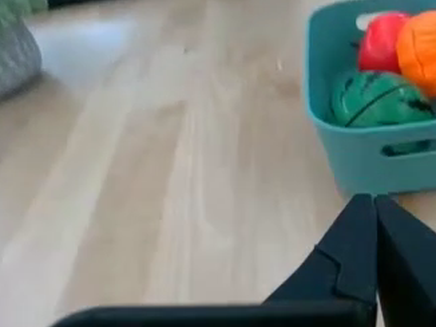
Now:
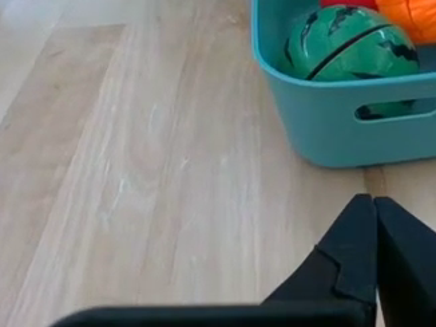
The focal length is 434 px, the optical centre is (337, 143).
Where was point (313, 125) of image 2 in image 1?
[356, 168]
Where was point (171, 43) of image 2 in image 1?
[227, 114]
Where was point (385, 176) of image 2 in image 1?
[415, 202]
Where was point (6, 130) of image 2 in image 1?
[106, 194]
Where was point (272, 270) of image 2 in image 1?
hidden
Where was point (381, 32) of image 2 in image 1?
[401, 90]
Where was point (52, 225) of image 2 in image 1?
[155, 264]
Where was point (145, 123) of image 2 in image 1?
[216, 180]
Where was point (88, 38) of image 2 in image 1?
[159, 115]
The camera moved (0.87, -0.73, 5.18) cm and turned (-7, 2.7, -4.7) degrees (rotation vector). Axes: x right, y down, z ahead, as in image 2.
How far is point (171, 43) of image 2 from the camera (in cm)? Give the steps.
Match in image 1: (227, 114)
Lens distortion: small
With the camera's turn undone = (227, 114) rotated by (7, -2.7, 4.7) degrees = (208, 49)
Disparity in x = 208 − 171 = 37 px
Pixels from centre = 208 − 337 = -129 px
Depth = (focal length × move right − pixels from centre × move ahead) / disparity = (434 × 0.87 − (-129) × 5.18) / 37 = (377.58 − (-668.22)) / 37 = 1045.8 / 37 = 28.3 cm
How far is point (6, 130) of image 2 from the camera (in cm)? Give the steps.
Match in image 1: (106, 194)
Lens distortion: too large to triangulate
Estimated depth ≈ 22.9 cm
